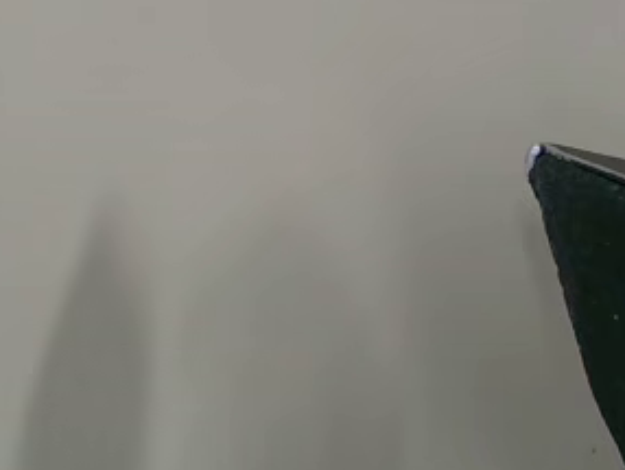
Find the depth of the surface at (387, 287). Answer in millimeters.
Approximately 135mm
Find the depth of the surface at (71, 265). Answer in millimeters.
Approximately 146mm
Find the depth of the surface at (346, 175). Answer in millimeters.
Approximately 149mm
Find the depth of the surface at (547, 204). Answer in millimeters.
Approximately 106mm
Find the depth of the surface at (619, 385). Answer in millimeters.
Approximately 93mm
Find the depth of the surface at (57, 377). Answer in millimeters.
Approximately 134mm
